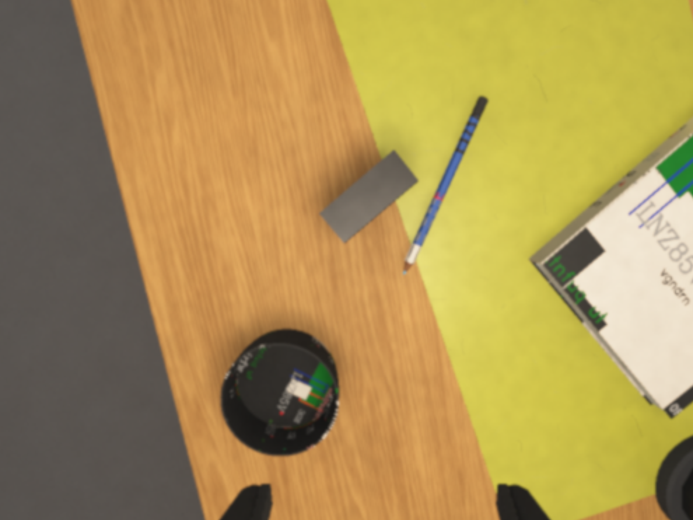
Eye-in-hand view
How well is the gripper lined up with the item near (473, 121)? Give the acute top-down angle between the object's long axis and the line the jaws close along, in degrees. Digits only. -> 65
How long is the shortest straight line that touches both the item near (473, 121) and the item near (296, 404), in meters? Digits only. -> 0.082
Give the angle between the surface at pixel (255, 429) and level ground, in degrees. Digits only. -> 88
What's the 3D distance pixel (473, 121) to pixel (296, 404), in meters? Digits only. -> 0.251
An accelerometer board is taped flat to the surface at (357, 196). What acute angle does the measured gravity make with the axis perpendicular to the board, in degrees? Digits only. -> 0
